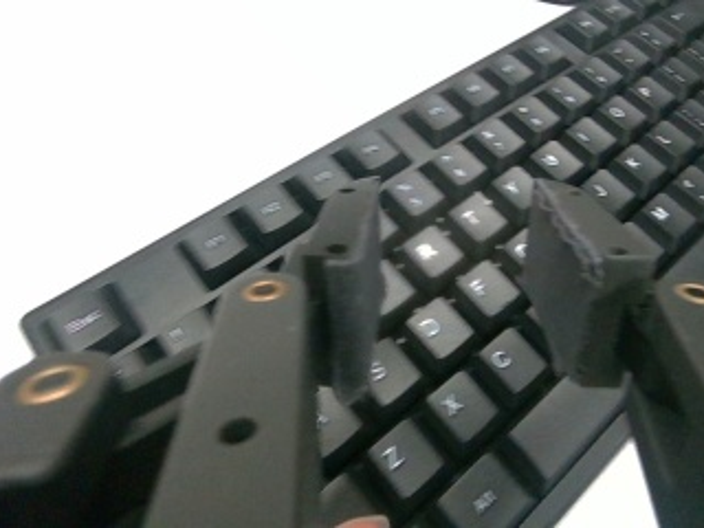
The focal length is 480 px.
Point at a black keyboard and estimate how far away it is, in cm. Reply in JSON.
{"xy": [702, 111], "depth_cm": 17.9}
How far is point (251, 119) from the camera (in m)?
0.19
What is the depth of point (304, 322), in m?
0.07
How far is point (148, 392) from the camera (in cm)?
6.8
